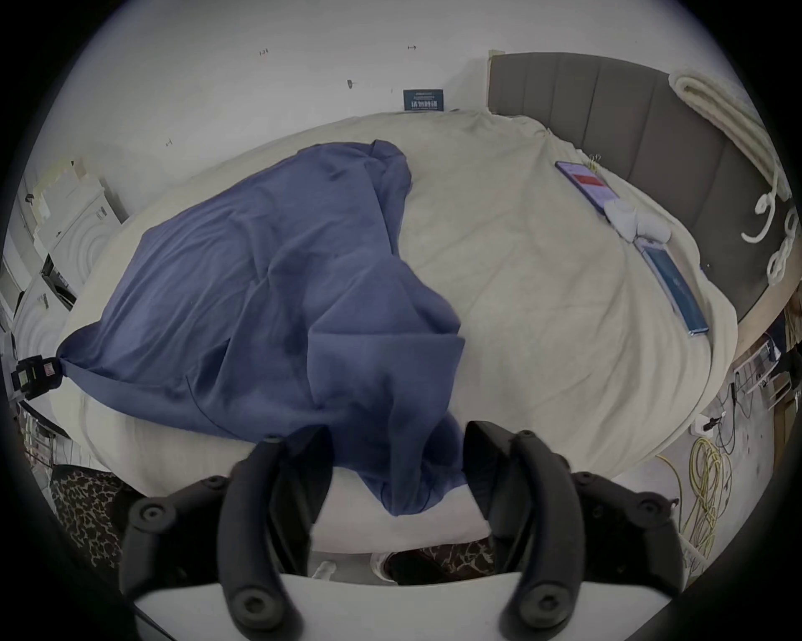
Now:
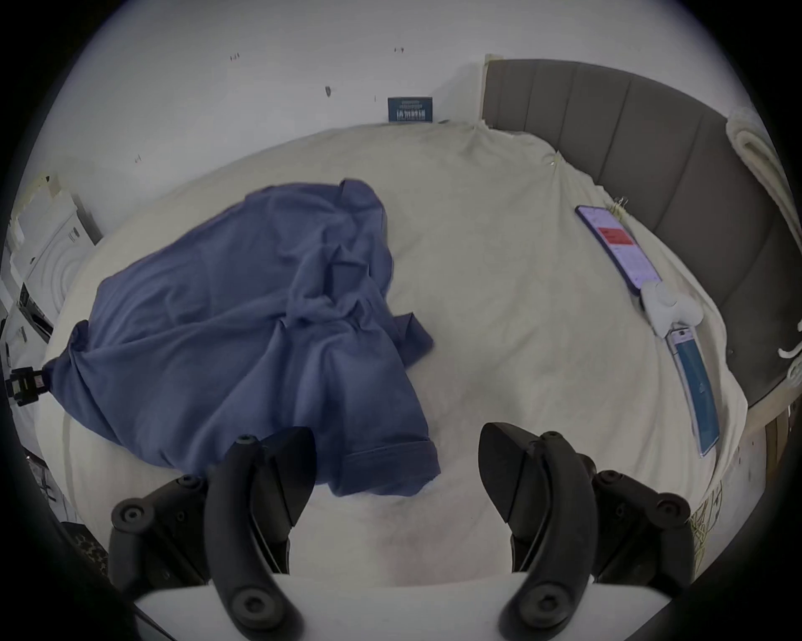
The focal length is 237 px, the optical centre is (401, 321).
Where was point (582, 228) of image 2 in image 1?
[559, 175]
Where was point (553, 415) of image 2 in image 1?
[528, 252]
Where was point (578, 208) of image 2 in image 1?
[557, 162]
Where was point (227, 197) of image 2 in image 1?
[272, 161]
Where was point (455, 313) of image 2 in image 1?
[455, 202]
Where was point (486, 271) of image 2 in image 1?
[476, 186]
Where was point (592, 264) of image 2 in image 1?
[563, 192]
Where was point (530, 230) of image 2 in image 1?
[513, 170]
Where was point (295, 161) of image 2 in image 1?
[327, 138]
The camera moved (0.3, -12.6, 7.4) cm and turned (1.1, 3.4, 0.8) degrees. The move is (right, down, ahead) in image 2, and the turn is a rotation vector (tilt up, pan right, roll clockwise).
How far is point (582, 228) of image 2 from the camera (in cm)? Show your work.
In image 1: (559, 175)
Lens distortion: too large to triangulate
Depth ≈ 24.6 cm
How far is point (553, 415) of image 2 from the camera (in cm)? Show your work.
In image 1: (528, 252)
Lens distortion: too large to triangulate
Depth ≈ 13.1 cm
